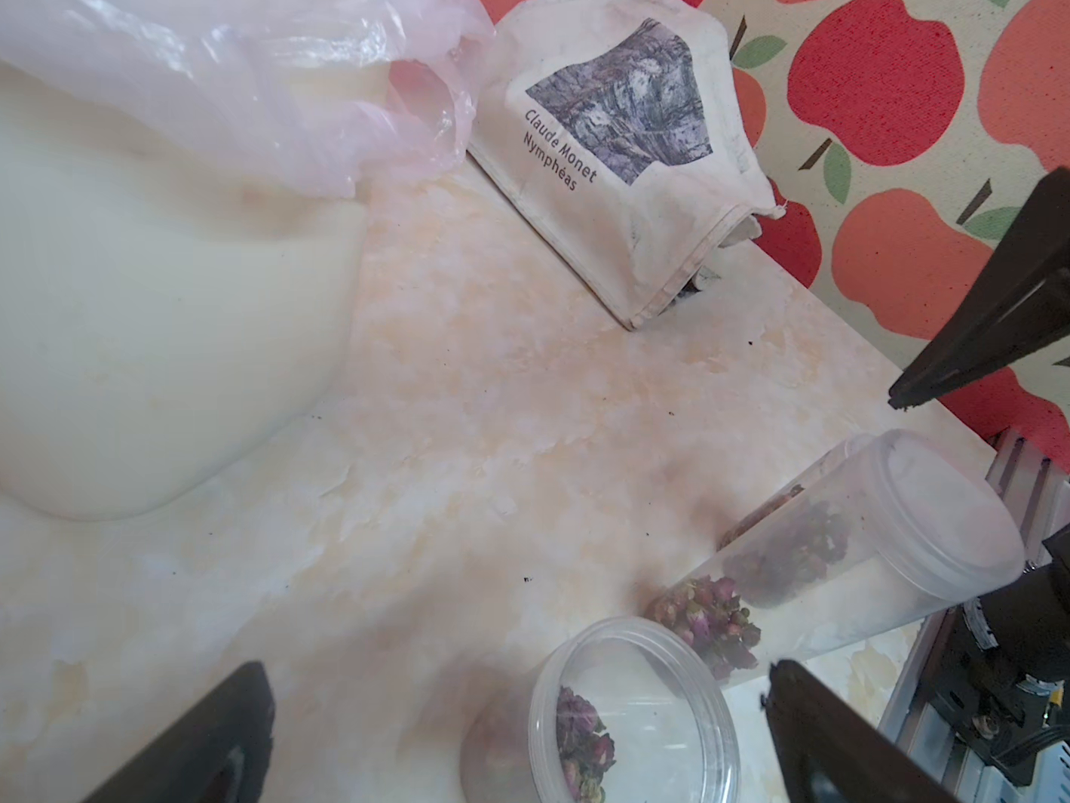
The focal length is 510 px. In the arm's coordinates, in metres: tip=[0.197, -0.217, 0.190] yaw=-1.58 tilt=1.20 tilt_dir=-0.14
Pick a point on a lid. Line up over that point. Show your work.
Lid: pixel (955, 552)
Going straight down, the gripper lands at: (398, 783)
Offset right in the image: about 0.163 m
Offset up in the image: about 0.051 m
Image right, in the arm's axes = (cos(yaw), sin(yaw)) = (cos(-1.58), sin(-1.58)) = (-0.009, -1.000)
Image up, in the arm's axes = (-sin(yaw), cos(yaw)) = (1.000, -0.009)
Move = offset right * image right + offset up * image up = 0.163 * (-0.009, -1.000) + 0.051 * (1.000, -0.009) = (0.050, -0.163) m
Target = tip + move = (0.197, -0.217) + (0.050, -0.163) = (0.247, -0.380) m
Distance to move = sqrt(0.050^2 + (-0.163)^2) = 0.170 m
Already lined up (within 0.02 m)? 0.170 >= 0.02, so no
